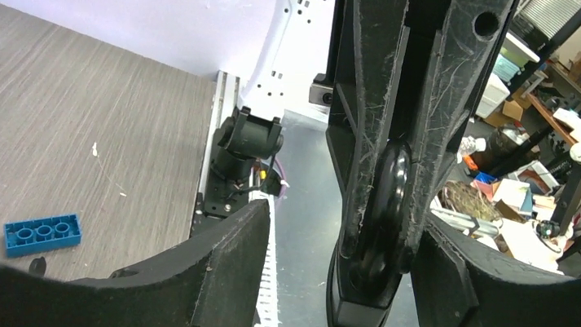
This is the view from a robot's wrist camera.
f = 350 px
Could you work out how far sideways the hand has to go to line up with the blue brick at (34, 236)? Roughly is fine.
Left: 0.34 metres.
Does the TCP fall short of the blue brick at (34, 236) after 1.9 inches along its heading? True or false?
True.
